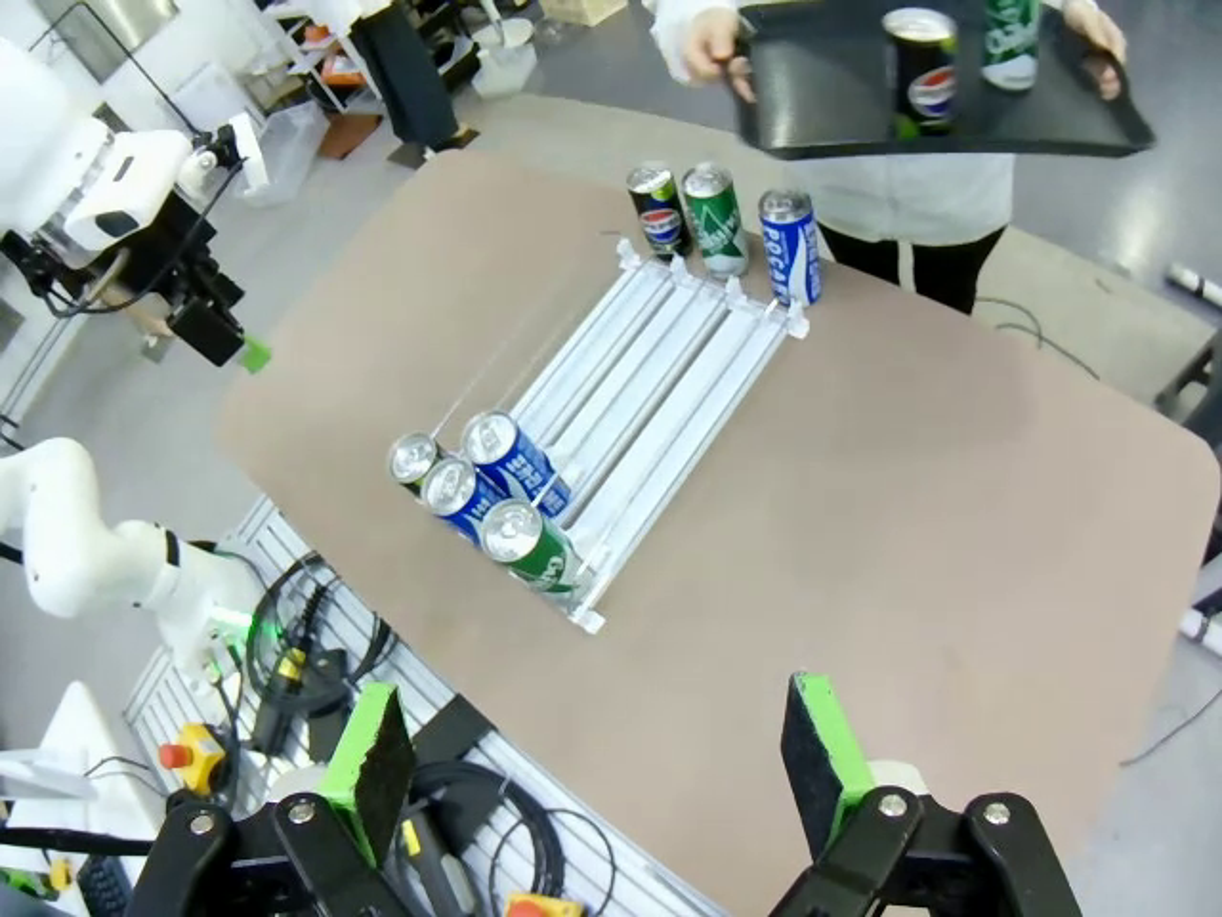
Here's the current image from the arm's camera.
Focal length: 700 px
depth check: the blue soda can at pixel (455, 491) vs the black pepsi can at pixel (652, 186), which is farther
The black pepsi can
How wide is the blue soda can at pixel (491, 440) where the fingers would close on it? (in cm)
Around 4.8 cm
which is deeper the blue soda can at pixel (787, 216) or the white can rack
The white can rack
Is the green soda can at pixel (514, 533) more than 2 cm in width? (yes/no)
Yes
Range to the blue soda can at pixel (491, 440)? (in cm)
Around 57.5 cm
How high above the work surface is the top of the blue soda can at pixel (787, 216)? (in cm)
Around 13.2 cm
